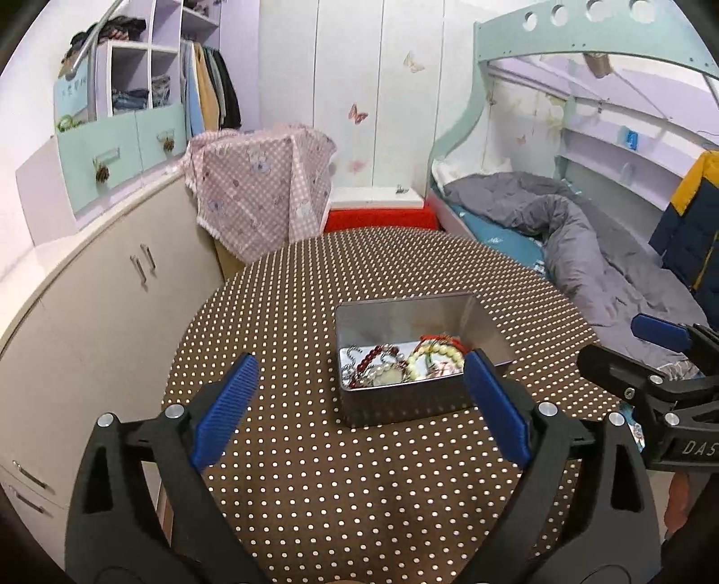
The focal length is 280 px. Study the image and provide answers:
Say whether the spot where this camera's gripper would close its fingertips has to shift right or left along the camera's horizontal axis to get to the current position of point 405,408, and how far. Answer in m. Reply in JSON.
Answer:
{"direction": "right", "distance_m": 0.036}

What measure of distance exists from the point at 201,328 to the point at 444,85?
1.843 metres

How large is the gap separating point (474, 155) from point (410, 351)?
1.824 metres

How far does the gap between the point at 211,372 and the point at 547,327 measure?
0.418 metres

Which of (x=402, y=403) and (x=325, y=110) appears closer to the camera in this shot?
(x=402, y=403)

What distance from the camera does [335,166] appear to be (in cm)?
168.3

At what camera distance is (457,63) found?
1.300m

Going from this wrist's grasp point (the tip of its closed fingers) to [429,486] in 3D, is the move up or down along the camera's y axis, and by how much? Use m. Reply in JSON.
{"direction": "down", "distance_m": 0.130}

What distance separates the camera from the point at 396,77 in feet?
4.493

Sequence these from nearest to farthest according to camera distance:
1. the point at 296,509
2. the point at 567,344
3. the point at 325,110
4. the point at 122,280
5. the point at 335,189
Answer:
1. the point at 296,509
2. the point at 567,344
3. the point at 122,280
4. the point at 325,110
5. the point at 335,189

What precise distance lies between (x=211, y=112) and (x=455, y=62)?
57.79 inches

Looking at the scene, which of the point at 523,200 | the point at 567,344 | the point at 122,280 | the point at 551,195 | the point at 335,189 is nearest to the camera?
the point at 567,344

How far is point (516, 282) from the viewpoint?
0.395 metres

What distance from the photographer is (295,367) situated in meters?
0.270

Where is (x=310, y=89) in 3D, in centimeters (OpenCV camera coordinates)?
(-30.0, -113.7, 137.5)

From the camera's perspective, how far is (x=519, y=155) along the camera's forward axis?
1664 millimetres

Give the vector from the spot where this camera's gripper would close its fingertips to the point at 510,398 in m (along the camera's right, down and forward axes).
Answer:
(0.048, 0.003, -0.058)

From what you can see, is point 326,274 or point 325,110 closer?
point 326,274

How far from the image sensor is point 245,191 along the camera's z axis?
3.332 ft

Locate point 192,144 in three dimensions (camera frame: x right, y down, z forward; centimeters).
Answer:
(-69.7, -55.2, 89.7)

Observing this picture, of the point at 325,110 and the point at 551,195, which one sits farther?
the point at 325,110

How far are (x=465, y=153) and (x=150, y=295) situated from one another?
191.5 cm

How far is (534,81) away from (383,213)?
1.534 metres

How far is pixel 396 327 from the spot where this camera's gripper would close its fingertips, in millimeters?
152

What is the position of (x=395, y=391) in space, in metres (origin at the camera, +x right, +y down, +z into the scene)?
(0.025, 0.081, 0.187)

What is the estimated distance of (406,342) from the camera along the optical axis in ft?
0.959

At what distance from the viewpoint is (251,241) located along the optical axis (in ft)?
3.677
